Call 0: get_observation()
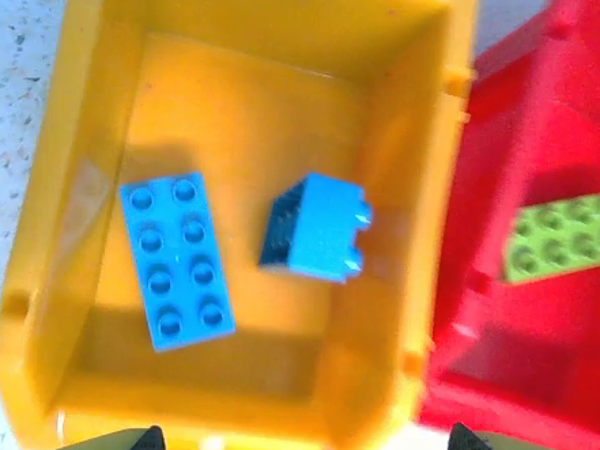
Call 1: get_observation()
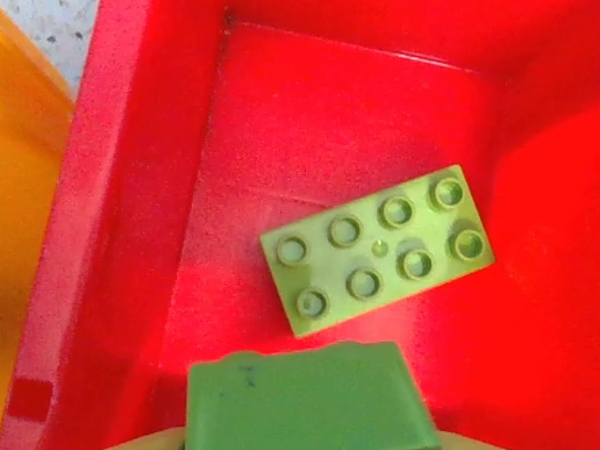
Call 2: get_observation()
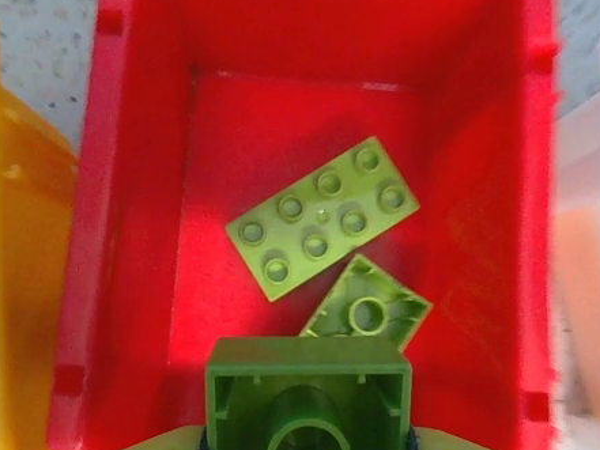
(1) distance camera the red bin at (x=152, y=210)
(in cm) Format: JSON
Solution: {"value_cm": 16.8}
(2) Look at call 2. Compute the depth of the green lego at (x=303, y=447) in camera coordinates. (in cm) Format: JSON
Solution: {"value_cm": 9.3}
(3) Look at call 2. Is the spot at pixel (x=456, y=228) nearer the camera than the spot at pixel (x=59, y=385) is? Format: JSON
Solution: {"value": false}
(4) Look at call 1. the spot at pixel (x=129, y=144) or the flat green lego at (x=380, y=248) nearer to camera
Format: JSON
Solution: {"value": "spot at pixel (x=129, y=144)"}
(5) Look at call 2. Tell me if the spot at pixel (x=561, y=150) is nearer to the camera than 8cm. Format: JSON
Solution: {"value": false}
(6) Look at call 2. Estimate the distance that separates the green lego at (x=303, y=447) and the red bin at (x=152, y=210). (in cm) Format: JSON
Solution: {"value_cm": 9.9}
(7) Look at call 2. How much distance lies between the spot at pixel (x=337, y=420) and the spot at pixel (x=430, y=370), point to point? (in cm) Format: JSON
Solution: {"value_cm": 11.1}
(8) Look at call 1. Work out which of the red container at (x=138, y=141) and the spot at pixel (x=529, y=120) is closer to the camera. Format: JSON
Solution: {"value": "red container at (x=138, y=141)"}
